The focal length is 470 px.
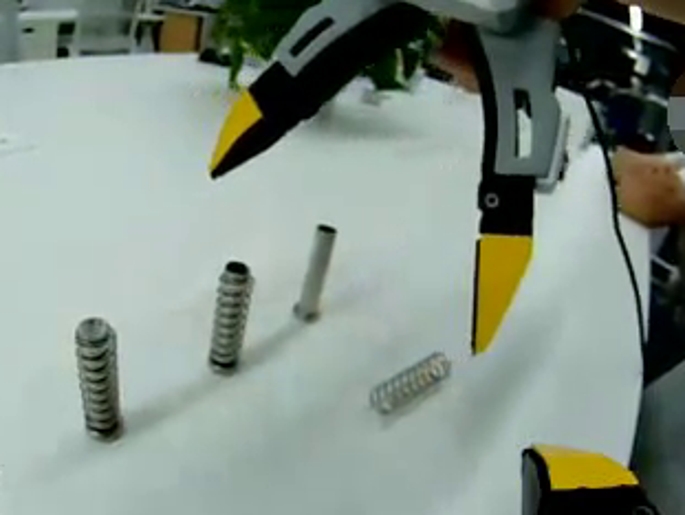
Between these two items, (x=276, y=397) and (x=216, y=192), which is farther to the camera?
(x=216, y=192)

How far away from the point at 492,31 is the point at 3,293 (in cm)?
28.7

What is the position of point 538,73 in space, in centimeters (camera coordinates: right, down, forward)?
(7.9, -6.9, 16.2)

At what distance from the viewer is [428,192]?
54.2 centimetres

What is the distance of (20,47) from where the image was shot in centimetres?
101.1

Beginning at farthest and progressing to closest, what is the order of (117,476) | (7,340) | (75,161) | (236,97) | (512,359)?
(236,97), (75,161), (512,359), (7,340), (117,476)

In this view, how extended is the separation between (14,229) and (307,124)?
19.06 inches

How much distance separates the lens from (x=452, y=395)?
253 millimetres

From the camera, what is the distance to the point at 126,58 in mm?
987

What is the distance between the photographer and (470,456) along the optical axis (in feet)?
0.707

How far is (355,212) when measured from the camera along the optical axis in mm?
439

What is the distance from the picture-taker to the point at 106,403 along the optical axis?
16.2 cm

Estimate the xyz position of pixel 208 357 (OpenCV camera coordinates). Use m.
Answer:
(-0.068, 0.052, 0.232)

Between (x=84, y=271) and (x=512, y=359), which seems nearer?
(x=84, y=271)

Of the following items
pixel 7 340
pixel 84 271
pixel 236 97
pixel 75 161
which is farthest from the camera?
pixel 236 97

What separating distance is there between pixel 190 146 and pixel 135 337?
1.071ft

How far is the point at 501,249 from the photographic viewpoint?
170mm

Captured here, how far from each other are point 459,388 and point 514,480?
0.068 metres

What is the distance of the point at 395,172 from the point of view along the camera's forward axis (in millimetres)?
577

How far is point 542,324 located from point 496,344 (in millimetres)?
66

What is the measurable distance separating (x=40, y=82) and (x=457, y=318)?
2.538ft

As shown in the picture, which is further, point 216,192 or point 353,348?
point 216,192

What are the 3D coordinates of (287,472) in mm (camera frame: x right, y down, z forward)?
(-20, 92, 184)
